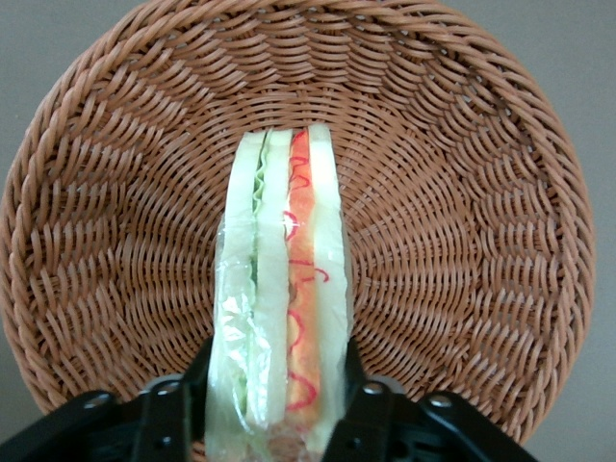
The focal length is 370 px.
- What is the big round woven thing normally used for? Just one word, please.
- Holding
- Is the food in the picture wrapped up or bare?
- It is wrapped in clear plastic.
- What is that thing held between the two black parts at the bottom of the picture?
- It is a sandwich, or something made to look like one.
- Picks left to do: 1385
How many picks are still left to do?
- There are 1385 picks left to do.
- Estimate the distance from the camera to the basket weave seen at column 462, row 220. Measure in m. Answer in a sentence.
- The picture puts the basket weave seen at column 462, row 220 at a depth of 0.224 m.
